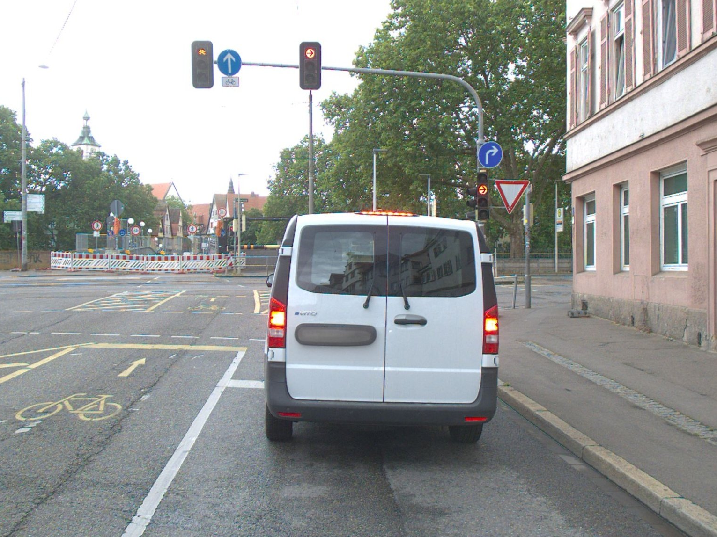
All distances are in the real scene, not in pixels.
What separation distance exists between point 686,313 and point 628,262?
3.63 m

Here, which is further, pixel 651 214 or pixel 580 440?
pixel 651 214

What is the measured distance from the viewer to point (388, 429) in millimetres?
5787

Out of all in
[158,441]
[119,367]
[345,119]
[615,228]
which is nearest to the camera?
[158,441]

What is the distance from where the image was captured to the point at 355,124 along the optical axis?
1755 inches

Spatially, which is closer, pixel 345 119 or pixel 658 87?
pixel 658 87

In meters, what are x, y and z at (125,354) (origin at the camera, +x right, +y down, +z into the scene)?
(-3.51, 1.24, 11.31)

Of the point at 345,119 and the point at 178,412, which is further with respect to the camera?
the point at 345,119

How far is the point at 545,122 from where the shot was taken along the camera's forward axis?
4985 cm

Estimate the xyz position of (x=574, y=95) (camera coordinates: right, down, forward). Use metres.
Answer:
(5.51, -4.21, 19.42)

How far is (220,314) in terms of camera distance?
58.8 ft

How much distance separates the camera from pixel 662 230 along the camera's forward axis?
566 inches

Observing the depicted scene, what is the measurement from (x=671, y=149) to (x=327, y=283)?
9.95 metres

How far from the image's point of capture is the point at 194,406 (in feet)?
25.8

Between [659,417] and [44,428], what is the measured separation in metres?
5.81

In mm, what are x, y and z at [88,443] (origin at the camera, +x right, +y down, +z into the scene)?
(-2271, 1407, 6332)

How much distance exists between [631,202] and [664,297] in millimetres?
2500

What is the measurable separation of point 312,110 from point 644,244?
33.5 m

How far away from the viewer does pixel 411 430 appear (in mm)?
6807

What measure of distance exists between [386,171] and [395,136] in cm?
595

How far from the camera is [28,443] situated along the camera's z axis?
628 centimetres

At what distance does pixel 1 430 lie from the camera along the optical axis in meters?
6.68

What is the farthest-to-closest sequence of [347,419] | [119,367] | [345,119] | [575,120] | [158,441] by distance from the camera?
[345,119]
[575,120]
[119,367]
[158,441]
[347,419]
